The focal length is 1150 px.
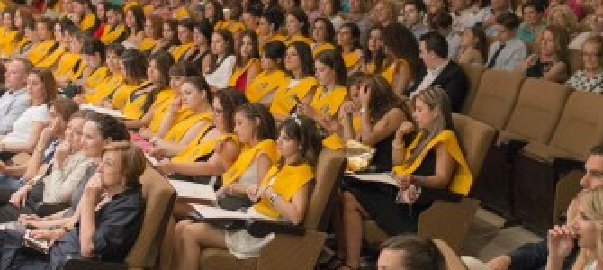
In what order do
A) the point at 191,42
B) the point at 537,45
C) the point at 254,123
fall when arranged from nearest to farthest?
the point at 254,123 → the point at 537,45 → the point at 191,42

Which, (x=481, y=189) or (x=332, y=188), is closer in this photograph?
(x=332, y=188)

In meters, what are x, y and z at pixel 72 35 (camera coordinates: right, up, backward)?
(-1.86, 0.81, -9.39)

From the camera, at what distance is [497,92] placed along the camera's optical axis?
6.63 metres

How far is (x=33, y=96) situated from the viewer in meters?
6.83

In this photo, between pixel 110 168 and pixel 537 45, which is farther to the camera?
pixel 537 45

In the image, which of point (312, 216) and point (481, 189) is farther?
point (481, 189)

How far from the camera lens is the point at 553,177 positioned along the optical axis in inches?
223

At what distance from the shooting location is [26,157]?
6570mm

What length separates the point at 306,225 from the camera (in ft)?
16.4

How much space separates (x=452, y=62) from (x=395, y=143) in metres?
1.37

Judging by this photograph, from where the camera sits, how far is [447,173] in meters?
5.32

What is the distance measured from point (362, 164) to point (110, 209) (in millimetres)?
1545

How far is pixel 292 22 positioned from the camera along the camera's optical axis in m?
8.89

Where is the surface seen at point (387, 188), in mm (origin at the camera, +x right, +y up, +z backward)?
(410, -252, -5439)

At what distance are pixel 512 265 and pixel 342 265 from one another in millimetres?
1486

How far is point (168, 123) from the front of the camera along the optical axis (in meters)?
6.79

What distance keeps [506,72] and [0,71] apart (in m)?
3.36

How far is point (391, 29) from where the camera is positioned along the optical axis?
7.14m

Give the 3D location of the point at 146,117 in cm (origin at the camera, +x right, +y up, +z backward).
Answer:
(-97, 11, -721)

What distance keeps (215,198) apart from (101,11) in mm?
6518

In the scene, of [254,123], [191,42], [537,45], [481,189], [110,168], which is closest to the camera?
[110,168]

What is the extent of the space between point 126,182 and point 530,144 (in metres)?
2.46
